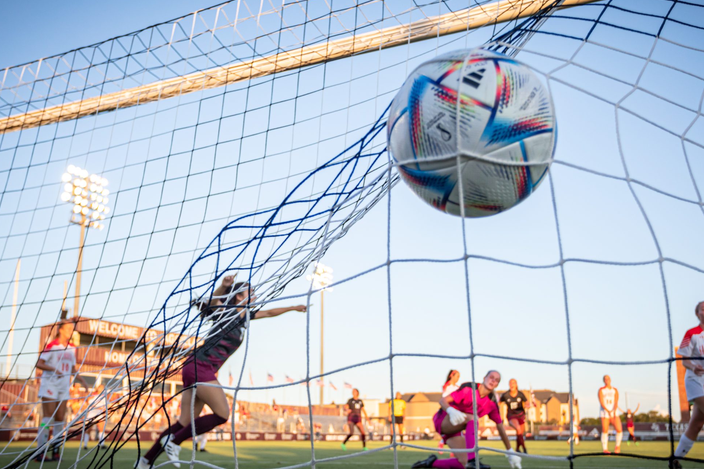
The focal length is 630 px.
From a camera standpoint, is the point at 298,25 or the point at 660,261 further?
the point at 298,25

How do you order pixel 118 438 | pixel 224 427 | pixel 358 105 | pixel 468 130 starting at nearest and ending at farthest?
1. pixel 468 130
2. pixel 118 438
3. pixel 358 105
4. pixel 224 427

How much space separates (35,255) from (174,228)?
233cm

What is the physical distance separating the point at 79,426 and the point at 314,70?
4399 millimetres

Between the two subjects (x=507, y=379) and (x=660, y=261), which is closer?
(x=660, y=261)

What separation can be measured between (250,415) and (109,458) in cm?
2495

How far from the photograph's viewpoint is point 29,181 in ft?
25.2

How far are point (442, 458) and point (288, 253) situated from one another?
186 inches

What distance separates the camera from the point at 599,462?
8061mm

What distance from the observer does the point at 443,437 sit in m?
7.19

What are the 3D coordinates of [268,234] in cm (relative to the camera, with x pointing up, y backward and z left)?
(0, -397, 52)

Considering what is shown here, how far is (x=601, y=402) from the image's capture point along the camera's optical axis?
1070cm

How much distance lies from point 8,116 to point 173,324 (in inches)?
218

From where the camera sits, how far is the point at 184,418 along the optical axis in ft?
16.9

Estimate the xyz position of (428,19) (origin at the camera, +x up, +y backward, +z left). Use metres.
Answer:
(2.13, -6.15, -0.75)

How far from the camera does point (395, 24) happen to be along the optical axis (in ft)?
21.1

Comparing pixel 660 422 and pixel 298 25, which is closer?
pixel 298 25

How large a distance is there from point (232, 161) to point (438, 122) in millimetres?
4224

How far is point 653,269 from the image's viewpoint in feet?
9.08

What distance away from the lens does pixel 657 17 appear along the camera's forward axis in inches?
156

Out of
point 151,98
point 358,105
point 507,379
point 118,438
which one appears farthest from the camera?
point 507,379

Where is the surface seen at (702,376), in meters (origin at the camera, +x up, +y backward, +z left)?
(-1.24, -5.40, -3.07)

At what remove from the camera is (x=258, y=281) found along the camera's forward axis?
430cm
